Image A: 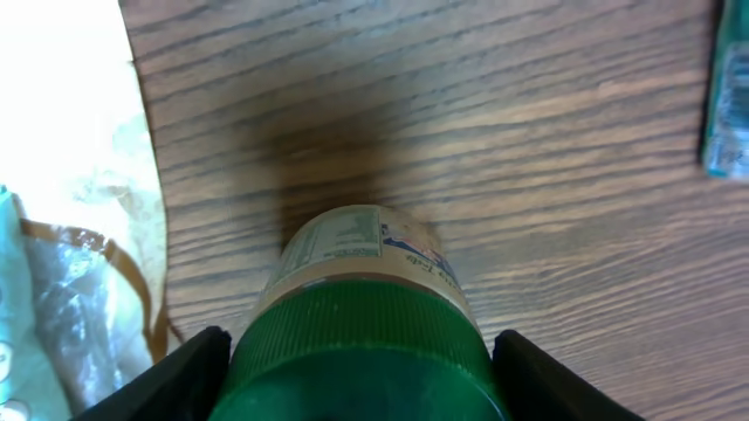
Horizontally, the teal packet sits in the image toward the right.
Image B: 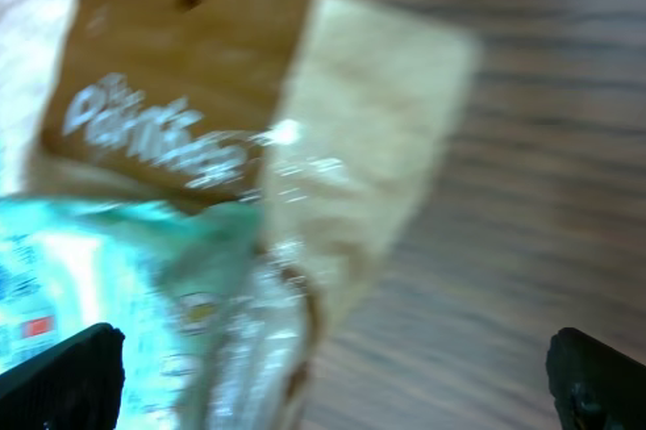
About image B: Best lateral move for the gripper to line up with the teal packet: left.
